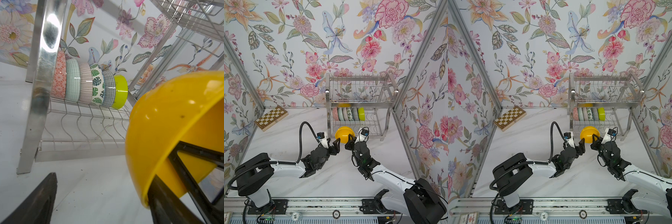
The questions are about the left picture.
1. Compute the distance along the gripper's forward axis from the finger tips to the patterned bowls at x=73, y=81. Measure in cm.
23.9 centimetres.
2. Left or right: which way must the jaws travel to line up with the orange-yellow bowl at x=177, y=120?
Right.
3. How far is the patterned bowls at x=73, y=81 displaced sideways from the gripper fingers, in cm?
6.5 centimetres to the left.
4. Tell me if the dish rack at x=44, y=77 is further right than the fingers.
No.
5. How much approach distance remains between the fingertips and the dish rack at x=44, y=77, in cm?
8.3 centimetres.
